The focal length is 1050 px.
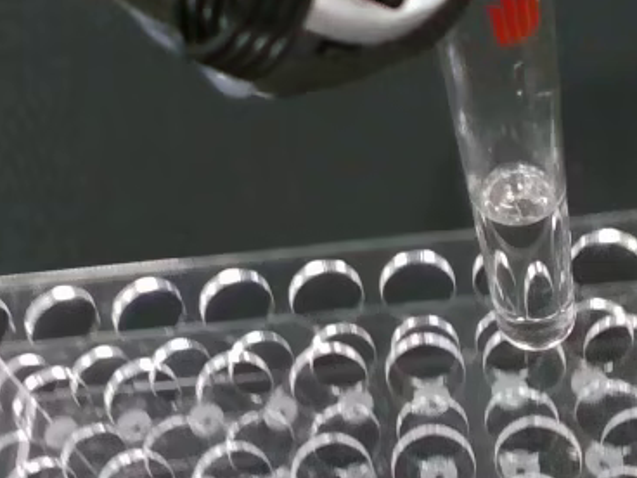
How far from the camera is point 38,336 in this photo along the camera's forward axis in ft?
1.169

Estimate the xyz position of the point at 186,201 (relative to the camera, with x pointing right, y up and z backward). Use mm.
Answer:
(-49, 14, -388)

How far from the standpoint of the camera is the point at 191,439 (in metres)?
0.328

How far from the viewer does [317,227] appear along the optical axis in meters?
0.373

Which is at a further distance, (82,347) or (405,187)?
(405,187)

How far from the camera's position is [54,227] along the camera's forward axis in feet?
1.278

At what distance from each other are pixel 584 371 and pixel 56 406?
0.549ft

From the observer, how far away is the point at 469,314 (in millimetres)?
338

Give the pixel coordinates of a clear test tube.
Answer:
[514, 200]

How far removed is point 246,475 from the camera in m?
0.320

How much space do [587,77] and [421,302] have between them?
114 mm

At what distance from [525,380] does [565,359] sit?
0.045ft

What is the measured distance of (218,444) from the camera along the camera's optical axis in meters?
0.326

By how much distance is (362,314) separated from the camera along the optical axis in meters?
0.339

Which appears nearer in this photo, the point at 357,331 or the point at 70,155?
the point at 357,331

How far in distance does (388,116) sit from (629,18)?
0.324 ft

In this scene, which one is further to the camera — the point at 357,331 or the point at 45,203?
the point at 45,203

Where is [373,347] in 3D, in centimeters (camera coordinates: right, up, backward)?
(1.7, -3.5, -33.7)
